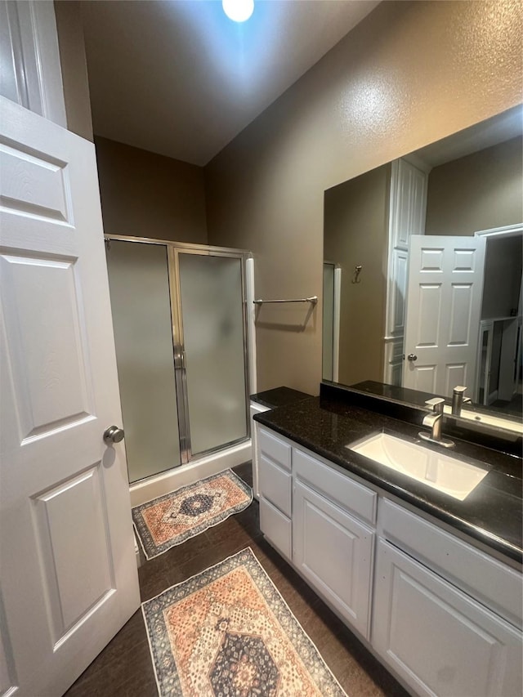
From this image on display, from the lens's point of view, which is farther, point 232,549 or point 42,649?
point 232,549

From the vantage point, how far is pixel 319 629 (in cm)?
123

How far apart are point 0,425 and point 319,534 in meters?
1.25

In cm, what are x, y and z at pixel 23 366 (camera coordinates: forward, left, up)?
(87, 74, -6)

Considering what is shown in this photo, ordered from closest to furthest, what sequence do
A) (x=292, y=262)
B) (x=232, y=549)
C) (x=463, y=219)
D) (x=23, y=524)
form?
(x=23, y=524)
(x=463, y=219)
(x=232, y=549)
(x=292, y=262)

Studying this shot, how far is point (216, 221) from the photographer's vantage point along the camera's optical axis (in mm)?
2730

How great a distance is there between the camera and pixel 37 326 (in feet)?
2.93

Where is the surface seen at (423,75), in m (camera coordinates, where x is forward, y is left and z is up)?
(1.20, -0.70, 1.17)

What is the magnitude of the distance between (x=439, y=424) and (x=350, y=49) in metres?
1.91

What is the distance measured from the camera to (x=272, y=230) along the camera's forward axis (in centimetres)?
211

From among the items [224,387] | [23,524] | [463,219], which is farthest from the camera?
[224,387]

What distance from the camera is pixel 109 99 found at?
1.83 m

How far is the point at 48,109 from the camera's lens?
0.99 metres

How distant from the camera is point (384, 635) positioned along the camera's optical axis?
39.8 inches

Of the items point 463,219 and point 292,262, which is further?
point 292,262

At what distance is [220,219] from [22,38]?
1779 mm

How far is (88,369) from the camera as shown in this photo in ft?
3.44

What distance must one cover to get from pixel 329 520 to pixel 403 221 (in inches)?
55.9

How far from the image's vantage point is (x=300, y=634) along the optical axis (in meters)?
1.21

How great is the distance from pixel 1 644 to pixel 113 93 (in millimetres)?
2701

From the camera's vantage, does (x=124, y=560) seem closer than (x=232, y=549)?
Yes

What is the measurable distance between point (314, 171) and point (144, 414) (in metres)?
2.01

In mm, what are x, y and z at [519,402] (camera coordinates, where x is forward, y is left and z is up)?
(1121, -1034, -216)
